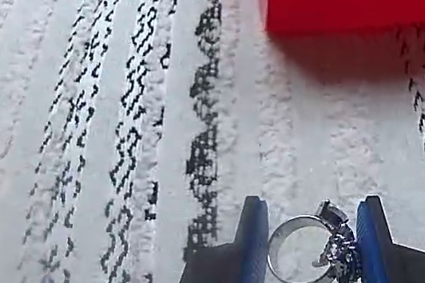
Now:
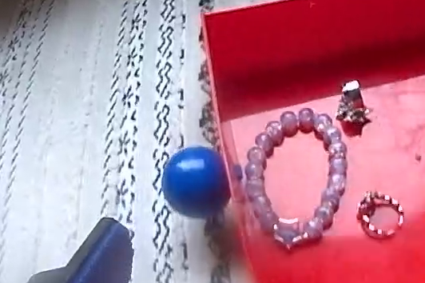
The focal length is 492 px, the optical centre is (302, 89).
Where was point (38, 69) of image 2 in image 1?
out of view
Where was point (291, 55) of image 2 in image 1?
out of view
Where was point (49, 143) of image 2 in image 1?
out of view
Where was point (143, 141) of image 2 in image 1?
out of view
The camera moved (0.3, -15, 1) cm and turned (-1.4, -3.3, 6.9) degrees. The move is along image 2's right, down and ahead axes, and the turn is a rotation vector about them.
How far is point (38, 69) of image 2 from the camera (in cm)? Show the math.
Match in image 1: out of view, so can't triangulate
Estimated depth ≈ 31.2 cm
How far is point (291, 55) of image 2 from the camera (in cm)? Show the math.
Match in image 1: out of view, so can't triangulate
Estimated depth ≈ 29.1 cm
